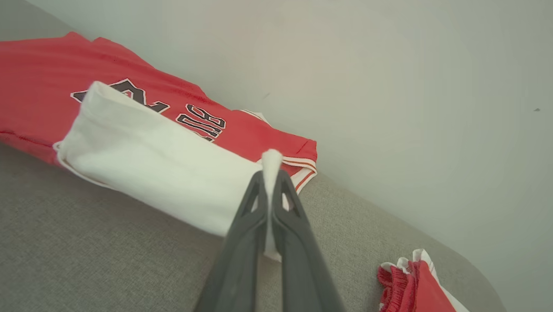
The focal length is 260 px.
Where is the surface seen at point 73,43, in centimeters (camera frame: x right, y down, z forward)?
(-28.8, -15.9, 36.6)

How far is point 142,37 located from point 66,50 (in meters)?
0.232

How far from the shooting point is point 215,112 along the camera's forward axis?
397 mm

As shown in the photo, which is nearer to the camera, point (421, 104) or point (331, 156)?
point (421, 104)

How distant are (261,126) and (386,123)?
8.88 inches

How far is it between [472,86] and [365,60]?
0.166m

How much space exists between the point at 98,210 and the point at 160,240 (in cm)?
5.6

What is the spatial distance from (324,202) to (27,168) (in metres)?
0.301

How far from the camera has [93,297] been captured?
0.163 metres

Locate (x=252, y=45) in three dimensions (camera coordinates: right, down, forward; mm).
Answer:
(-43, -203, 484)

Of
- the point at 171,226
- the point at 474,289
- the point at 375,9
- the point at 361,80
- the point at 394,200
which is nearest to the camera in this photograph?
the point at 171,226

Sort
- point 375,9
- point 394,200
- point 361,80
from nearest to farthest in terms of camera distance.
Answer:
point 375,9, point 361,80, point 394,200

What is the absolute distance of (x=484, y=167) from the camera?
43.0cm

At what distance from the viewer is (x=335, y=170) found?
537 mm

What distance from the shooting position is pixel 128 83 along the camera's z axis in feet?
1.181

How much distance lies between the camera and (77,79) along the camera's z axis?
316 millimetres

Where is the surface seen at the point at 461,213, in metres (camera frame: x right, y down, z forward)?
(0.358, 0.111, 0.478)

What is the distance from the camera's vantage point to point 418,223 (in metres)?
0.519

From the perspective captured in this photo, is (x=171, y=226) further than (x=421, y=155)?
No

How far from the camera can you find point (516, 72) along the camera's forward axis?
0.361m

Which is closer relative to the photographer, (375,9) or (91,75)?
(91,75)

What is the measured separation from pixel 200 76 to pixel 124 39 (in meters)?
0.198

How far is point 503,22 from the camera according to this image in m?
0.344
